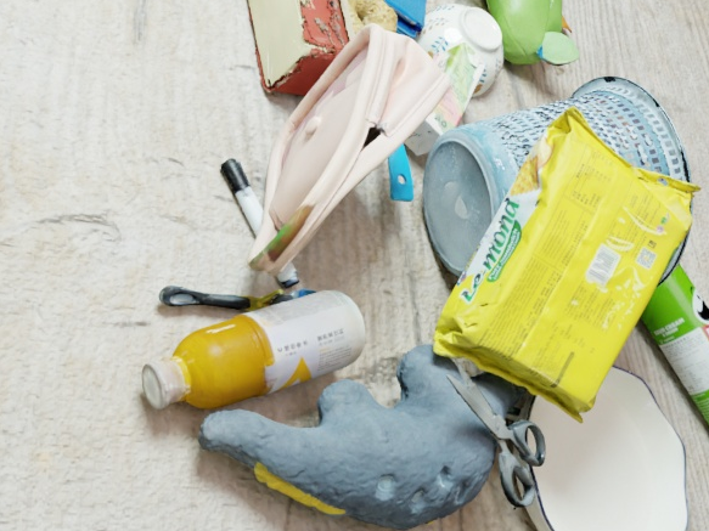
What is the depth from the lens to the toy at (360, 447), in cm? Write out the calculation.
Edge pixels: (259, 478), (524, 392)
True span across the line of sight ≈ 23.4 cm
Apparent span = √((524 - 259)² + (478 - 392)²) = 279 px
Focal length ≈ 1120 px
Distance = focal length · true span / apparent span = 1120 · 23.4 / 279 = 93.9 cm
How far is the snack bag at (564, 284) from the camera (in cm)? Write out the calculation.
Edge pixels: (580, 113), (446, 356)
True span across the line of sight ≈ 24.4 cm
Apparent span = √((580 - 446)² + (356 - 113)²) = 277 px
Distance = focal length · true span / apparent span = 1120 · 24.4 / 277 = 98.7 cm
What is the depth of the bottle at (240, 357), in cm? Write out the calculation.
Edge pixels: (143, 391), (363, 318)
True span across the line of sight ≈ 18.8 cm
Apparent span = √((363 - 143)² + (391 - 318)²) = 232 px
Distance = focal length · true span / apparent span = 1120 · 18.8 / 232 = 90.8 cm
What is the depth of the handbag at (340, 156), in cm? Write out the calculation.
Edge pixels: (431, 56), (250, 264)
True span across the line of sight ≈ 23.7 cm
Apparent span = √((431 - 250)² + (264 - 56)²) = 276 px
Distance = focal length · true span / apparent span = 1120 · 23.7 / 276 = 96.2 cm
